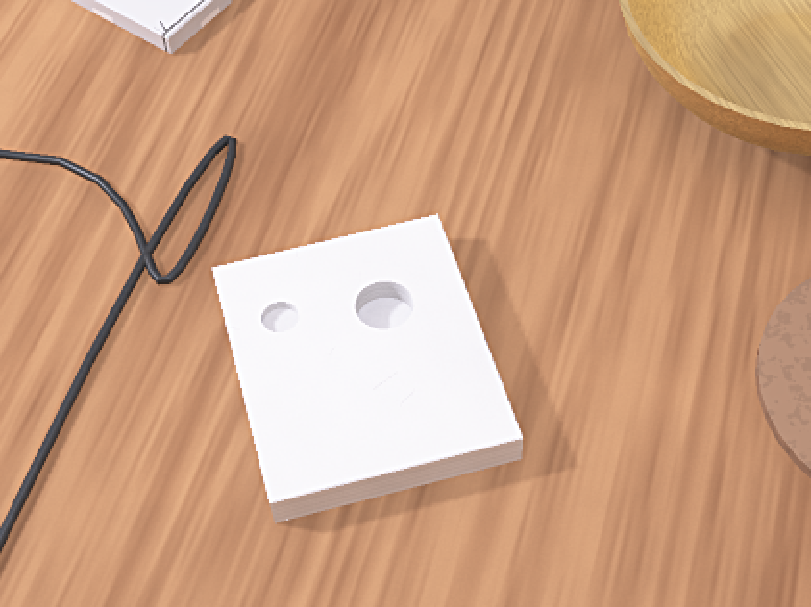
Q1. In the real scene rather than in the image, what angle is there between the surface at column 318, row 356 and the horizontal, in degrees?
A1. ~0°

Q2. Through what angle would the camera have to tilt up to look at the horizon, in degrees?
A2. ~54°

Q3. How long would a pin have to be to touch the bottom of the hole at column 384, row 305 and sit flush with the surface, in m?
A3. ~0.009 m

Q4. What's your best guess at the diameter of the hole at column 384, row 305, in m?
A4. ~0.020 m

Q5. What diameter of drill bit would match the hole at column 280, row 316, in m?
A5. ~0.013 m

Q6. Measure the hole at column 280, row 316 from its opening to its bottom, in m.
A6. ~0.004 m

